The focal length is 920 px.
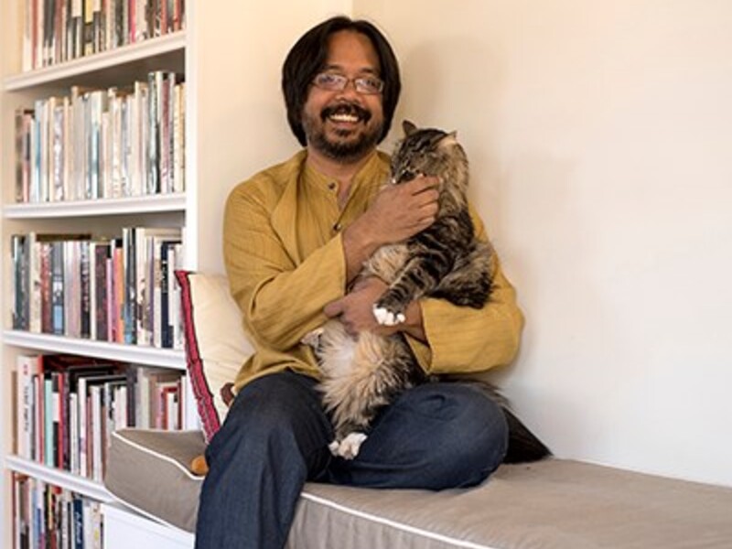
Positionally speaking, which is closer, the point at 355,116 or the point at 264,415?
the point at 264,415

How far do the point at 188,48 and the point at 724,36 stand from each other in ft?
3.81

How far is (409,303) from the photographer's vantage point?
5.62 feet

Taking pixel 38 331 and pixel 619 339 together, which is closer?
pixel 619 339

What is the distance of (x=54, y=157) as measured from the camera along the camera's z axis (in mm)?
2592

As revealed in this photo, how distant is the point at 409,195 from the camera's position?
178 centimetres

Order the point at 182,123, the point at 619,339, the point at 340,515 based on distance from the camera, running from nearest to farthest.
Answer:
the point at 340,515
the point at 619,339
the point at 182,123

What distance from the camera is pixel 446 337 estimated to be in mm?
1746

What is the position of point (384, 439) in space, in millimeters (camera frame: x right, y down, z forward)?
(34, 297, 1654)

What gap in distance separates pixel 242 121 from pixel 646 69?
951 millimetres

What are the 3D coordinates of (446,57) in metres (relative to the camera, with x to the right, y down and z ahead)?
(0.19, -0.51, 2.18)

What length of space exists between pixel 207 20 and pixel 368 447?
1.09 metres

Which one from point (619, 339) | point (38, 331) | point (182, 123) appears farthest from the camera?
point (38, 331)

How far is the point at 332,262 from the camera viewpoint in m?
1.77

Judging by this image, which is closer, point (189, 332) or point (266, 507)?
point (266, 507)

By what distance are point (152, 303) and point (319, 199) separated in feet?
1.78

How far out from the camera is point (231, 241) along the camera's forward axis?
6.40 ft

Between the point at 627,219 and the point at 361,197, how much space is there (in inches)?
22.8

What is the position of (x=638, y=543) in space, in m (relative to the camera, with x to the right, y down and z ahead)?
(0.37, 0.36, 1.24)

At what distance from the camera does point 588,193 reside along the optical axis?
1878mm

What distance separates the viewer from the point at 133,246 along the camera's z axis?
2.34m

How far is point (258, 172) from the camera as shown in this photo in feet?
7.34

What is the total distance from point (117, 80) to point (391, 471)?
5.20 feet
